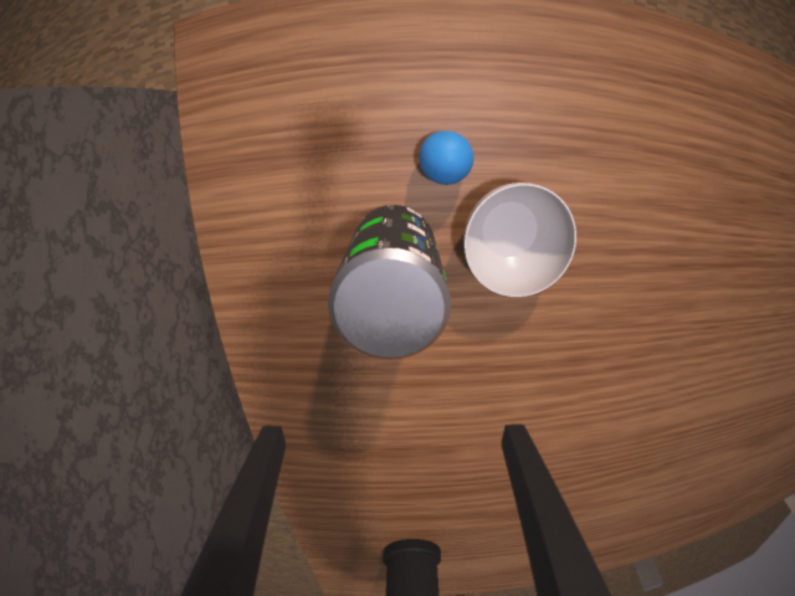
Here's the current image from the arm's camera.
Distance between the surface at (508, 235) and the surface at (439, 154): 96 mm
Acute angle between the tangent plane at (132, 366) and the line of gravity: 0 deg
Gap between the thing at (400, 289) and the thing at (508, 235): 19 mm
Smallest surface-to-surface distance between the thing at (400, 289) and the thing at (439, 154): 28 mm
